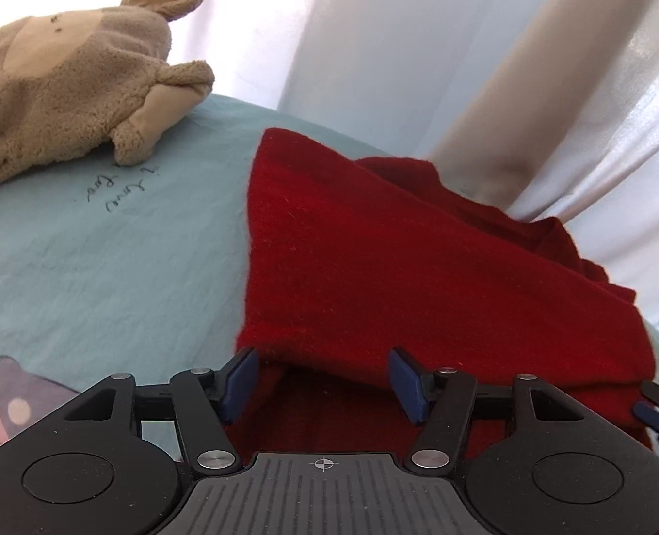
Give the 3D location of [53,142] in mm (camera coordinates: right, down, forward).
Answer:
(-204, -93, 203)

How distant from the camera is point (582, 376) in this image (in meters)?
0.23

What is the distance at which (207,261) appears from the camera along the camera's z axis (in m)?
0.23

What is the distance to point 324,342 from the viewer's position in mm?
193

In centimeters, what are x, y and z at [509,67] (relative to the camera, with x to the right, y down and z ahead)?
(16.1, -17.7, 26.3)

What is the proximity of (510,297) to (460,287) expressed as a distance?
0.161 feet

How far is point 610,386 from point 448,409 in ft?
0.89

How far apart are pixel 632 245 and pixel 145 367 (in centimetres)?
51.7

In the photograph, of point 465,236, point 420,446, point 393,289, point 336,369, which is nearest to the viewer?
point 420,446

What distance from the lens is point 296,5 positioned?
11.72 inches

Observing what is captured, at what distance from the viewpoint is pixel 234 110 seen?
337 millimetres

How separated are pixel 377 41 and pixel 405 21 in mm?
35

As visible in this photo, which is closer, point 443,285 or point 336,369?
point 336,369

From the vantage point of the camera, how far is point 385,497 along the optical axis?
0.05 metres

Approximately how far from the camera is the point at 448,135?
1.130 ft

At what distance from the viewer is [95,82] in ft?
0.71

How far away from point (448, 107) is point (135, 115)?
287 mm

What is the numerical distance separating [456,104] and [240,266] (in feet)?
0.85

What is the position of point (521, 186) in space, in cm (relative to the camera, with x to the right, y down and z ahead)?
(20.6, -8.7, 35.1)

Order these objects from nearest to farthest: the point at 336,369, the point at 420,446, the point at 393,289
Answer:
the point at 420,446 → the point at 336,369 → the point at 393,289

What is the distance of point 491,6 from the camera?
0.24 metres

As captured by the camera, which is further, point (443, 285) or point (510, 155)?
point (510, 155)

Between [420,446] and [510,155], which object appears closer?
[420,446]
